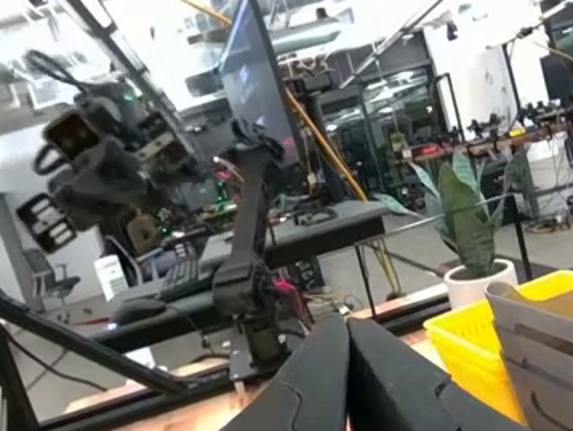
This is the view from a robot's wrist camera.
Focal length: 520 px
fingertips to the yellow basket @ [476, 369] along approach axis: 0.248 meters
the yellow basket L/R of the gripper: right
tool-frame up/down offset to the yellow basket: down by 0.178 meters
